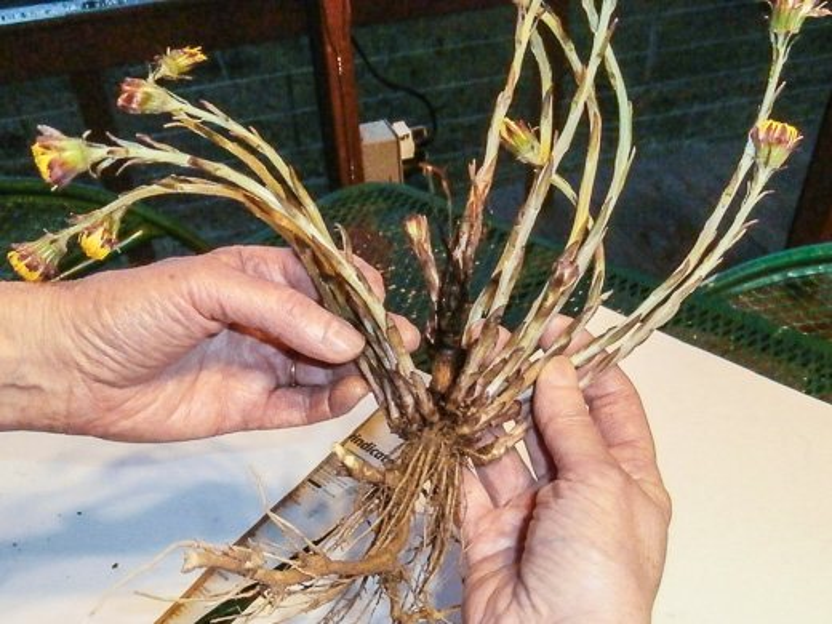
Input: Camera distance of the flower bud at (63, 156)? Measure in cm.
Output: ~46.7 centimetres
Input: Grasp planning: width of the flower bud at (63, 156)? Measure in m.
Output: ~0.020 metres
